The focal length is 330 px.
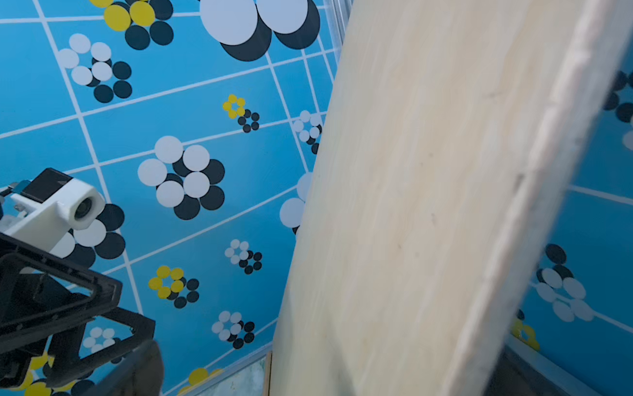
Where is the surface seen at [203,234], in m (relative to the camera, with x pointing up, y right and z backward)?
(-0.049, -0.167, -0.488)

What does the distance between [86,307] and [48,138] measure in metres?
0.286

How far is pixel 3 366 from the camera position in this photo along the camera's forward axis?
222 mm

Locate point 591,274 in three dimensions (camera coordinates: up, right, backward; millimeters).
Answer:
(-66, 260, -316)

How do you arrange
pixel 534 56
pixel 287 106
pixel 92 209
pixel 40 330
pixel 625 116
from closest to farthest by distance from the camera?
pixel 534 56 → pixel 40 330 → pixel 625 116 → pixel 92 209 → pixel 287 106

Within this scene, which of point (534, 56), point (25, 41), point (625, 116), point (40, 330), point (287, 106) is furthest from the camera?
point (287, 106)

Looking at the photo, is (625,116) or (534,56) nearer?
(534,56)

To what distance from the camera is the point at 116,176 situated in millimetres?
423

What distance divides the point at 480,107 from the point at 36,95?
0.481m

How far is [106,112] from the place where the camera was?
0.403 m

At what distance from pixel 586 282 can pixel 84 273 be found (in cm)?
42.4

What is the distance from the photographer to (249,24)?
0.451 m

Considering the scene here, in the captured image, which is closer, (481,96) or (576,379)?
(481,96)

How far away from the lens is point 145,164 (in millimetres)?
435

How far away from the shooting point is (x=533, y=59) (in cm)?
5.9

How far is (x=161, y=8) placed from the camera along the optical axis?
40.3cm

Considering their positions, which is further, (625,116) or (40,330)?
(625,116)

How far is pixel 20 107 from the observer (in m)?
0.367

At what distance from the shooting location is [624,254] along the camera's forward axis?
0.930 ft

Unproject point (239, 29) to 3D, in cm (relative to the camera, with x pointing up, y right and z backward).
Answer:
(22.5, -10.9, -44.7)

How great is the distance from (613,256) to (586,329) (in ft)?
0.286

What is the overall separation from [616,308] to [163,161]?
52.1 cm

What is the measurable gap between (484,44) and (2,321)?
272 millimetres
